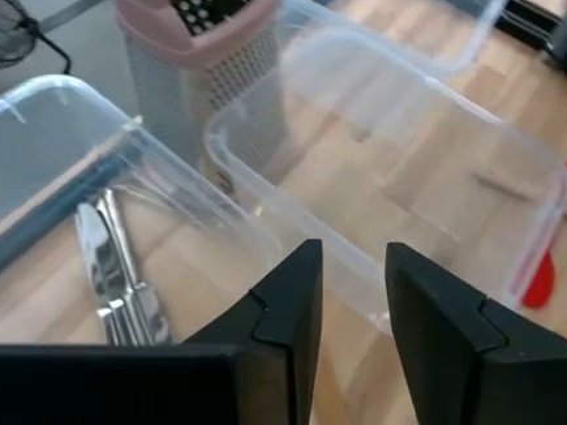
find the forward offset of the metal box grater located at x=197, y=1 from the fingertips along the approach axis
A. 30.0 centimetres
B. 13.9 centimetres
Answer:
A
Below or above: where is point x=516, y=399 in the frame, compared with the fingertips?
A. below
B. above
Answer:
A
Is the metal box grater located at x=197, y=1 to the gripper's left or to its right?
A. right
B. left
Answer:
B
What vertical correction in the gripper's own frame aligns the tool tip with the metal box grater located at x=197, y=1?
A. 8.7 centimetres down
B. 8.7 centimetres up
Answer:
B
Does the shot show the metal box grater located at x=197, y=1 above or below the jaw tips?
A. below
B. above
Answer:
B
